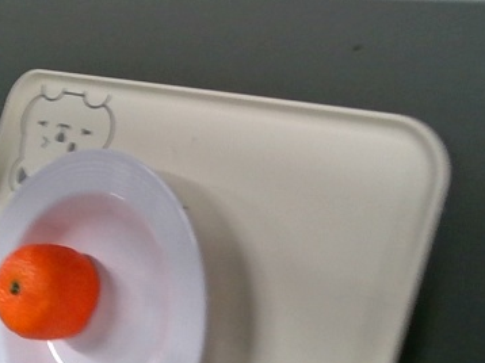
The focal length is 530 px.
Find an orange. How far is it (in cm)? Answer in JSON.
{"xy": [46, 283], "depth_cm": 35.4}
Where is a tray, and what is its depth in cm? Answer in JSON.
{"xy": [312, 202], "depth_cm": 31.6}
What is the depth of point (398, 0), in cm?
31.0
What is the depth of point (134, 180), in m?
0.356
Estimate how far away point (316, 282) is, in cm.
30.7
